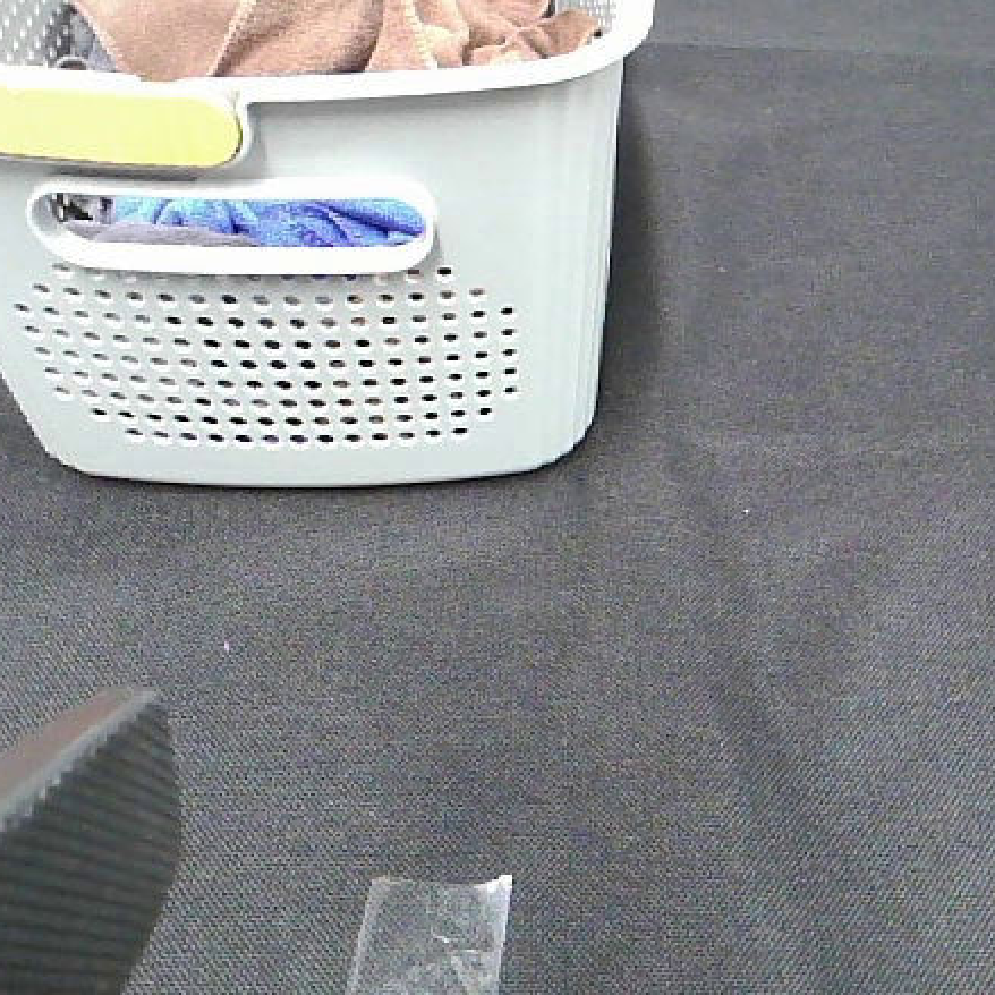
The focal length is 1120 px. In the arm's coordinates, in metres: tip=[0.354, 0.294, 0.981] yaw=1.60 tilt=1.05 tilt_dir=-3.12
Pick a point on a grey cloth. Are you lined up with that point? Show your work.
Grey cloth: at (973, 427)
Spot straight below the gripper: below the picture
Error right in the picture ≈ 0.156 m
Error up in the picture ≈ 0.257 m
Picture right, in the arm's axes = (cos(yaw), sin(yaw)) = (cos(1.60), sin(1.60)) = (-0.029, 1.000)
Picture up, in the arm's axes = (-sin(yaw), cos(yaw)) = (-1.000, -0.029)
Move = error right × picture right + error up × picture up = 0.156 × (-0.029, 1.000) + 0.257 × (-1.000, -0.029) = (-0.262, 0.149) m
Goal = tip + move = (0.354, 0.294) + (-0.262, 0.149) = (0.092, 0.443) m
Length of the move = √((-0.262)² + 0.149²) = 0.301 m
Lined up (within 0.02 m)? 0.301 ≥ 0.02, so no
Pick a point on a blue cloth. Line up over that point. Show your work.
Blue cloth: at (298, 223)
Spot straight below the gripper: below the picture
Error right in the picture ≈ -0.101 m
Error up in the picture ≈ 0.249 m
Picture right, in the arm's axes = (cos(yaw), sin(yaw)) = (cos(1.60), sin(1.60)) = (-0.029, 1.000)
Picture up, in the arm's axes = (-sin(yaw), cos(yaw)) = (-1.000, -0.029)
Move = error right × picture right + error up × picture up = -0.101 × (-0.029, 1.000) + 0.249 × (-1.000, -0.029) = (-0.246, -0.108) m
Goal = tip + move = (0.354, 0.294) + (-0.246, -0.108) = (0.108, 0.186) m
Length of the move = √((-0.246)² + (-0.108)²) = 0.269 m
Already lined up (within 0.02 m)? 0.269 ≥ 0.02, so no
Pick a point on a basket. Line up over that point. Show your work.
Basket: at (429, 359)
Spot straight below the gripper: below the picture
Error right in the picture ≈ -0.059 m
Error up in the picture ≈ 0.226 m
Picture right, in the arm's axes = (cos(yaw), sin(yaw)) = (cos(1.60), sin(1.60)) = (-0.029, 1.000)
Picture up, in the arm's axes = (-sin(yaw), cos(yaw)) = (-1.000, -0.029)
Move = error right × picture right + error up × picture up = -0.059 × (-0.029, 1.000) + 0.226 × (-1.000, -0.029) = (-0.224, -0.066) m
Goal = tip + move = (0.354, 0.294) + (-0.224, -0.066) = (0.130, 0.228) m
Length of the move = √((-0.224)² + (-0.066)²) = 0.234 m
Already lined up (within 0.02 m)? 0.234 ≥ 0.02, so no
